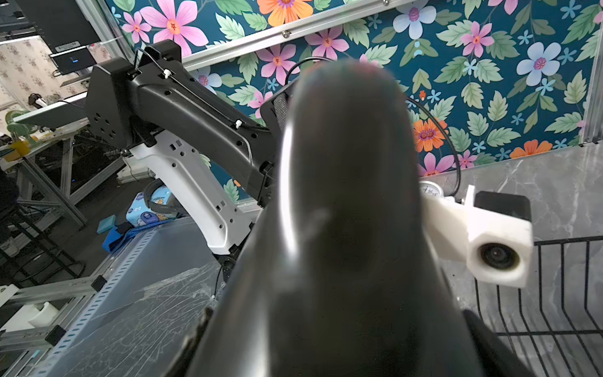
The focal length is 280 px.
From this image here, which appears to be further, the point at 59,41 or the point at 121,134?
the point at 59,41

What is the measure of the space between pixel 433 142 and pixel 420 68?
186 millimetres

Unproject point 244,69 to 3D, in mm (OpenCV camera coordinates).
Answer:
(-131, -268, 662)

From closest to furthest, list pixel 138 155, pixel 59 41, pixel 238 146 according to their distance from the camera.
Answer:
pixel 238 146, pixel 138 155, pixel 59 41

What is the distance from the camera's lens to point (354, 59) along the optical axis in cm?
60.8

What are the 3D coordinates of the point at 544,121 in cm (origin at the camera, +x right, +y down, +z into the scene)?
(59.5, -15.2, 60.3)

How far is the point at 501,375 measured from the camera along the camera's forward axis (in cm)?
7.3

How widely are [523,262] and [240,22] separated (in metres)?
0.650

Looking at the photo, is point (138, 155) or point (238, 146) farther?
point (138, 155)

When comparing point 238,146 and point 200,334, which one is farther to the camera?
point 238,146

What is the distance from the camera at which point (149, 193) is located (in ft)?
3.056

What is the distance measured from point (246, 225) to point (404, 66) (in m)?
0.470

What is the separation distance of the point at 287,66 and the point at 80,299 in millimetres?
742

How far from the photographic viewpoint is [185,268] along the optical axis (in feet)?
2.346

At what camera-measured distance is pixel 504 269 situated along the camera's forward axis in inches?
5.87

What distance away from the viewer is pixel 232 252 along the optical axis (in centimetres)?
46.6

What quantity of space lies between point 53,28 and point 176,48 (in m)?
0.644

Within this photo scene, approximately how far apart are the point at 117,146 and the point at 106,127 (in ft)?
0.084

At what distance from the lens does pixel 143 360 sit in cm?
55.8

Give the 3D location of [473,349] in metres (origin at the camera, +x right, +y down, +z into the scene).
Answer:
(0.046, 0.040, 0.072)

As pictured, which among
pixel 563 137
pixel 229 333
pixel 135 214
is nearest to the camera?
pixel 229 333

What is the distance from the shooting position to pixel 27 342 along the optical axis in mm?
698

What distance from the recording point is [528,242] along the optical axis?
5.38 inches
